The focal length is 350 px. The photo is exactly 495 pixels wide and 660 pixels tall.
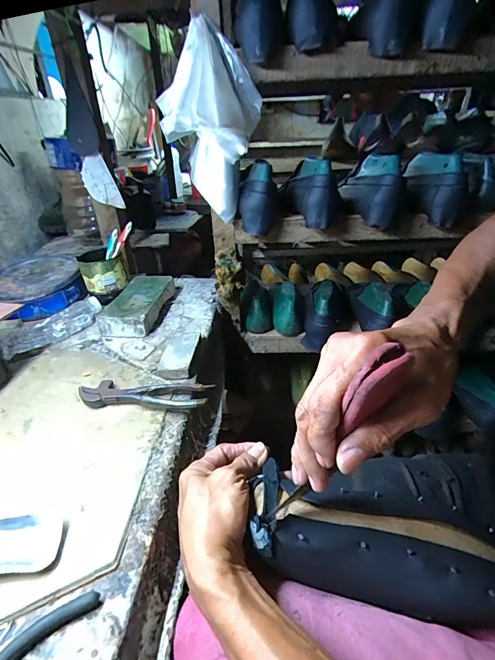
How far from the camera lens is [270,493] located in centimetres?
32.1

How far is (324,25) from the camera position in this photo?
509 mm

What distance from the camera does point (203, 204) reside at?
140.9cm

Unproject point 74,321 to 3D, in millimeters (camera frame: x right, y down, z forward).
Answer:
(-327, -15, 658)

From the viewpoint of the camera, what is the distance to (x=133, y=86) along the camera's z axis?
150.2cm

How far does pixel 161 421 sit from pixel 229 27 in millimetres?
580

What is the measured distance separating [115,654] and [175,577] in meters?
0.085

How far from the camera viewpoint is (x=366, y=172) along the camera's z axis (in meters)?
0.642

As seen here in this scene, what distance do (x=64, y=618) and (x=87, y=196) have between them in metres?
0.922

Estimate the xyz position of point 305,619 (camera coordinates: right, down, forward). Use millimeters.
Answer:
(45, 225, 268)

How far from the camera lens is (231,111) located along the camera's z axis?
0.543 meters

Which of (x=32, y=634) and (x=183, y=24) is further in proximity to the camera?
(x=183, y=24)

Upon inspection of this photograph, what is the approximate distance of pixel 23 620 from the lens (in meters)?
0.278

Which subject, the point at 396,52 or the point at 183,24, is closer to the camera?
the point at 396,52

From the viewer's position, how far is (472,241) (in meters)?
0.394

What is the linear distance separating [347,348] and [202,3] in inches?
21.66

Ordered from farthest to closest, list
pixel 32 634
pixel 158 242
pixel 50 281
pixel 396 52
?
pixel 158 242 → pixel 50 281 → pixel 396 52 → pixel 32 634

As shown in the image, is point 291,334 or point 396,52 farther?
point 291,334

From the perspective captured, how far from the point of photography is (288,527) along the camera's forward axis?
293mm

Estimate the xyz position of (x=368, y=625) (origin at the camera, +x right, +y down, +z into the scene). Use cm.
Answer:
(9.4, 23.0, 26.7)

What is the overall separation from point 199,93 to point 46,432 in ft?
1.723

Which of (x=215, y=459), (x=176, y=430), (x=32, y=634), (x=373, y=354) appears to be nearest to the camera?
(x=373, y=354)

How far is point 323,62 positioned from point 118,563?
69.6 centimetres
